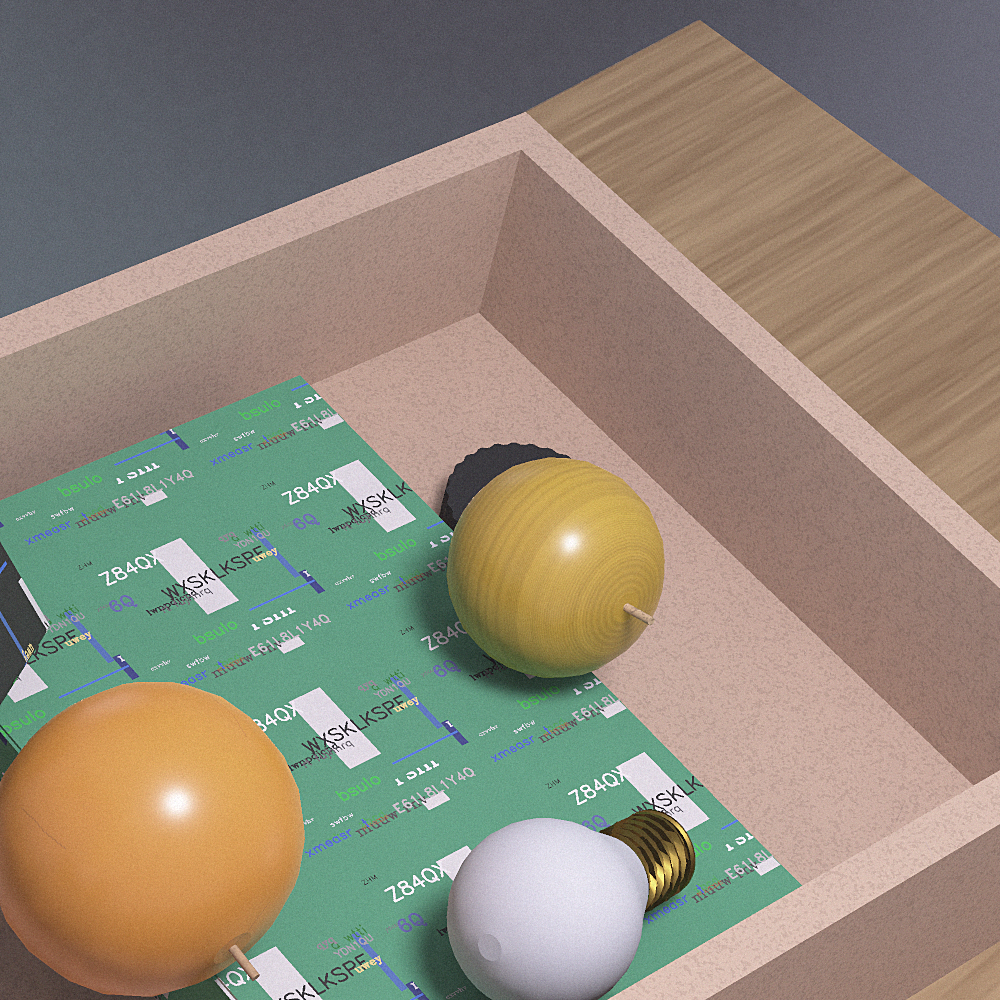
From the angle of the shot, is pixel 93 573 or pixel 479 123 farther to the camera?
pixel 479 123

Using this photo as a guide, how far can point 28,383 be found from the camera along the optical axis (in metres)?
1.09

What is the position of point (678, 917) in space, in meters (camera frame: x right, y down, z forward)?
(0.050, 0.116, 1.027)

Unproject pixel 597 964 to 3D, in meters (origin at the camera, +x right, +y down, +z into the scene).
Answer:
(0.025, 0.121, 0.961)

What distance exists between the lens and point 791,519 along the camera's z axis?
1.15 m

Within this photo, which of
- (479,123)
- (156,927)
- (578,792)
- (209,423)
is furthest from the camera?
(479,123)

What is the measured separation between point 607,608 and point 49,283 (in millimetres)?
1122

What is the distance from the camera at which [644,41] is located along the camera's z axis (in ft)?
7.84

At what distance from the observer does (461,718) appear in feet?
3.49

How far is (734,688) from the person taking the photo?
1138mm

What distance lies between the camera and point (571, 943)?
3.137 feet

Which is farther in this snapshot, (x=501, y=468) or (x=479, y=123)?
(x=479, y=123)

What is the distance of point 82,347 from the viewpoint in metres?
1.10

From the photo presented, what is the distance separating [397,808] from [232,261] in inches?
7.46

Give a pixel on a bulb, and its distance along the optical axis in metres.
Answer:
[562,903], 0.956 metres

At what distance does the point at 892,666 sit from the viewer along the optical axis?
44.81 inches

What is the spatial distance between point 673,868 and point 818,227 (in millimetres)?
363

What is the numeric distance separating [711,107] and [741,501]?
231 mm
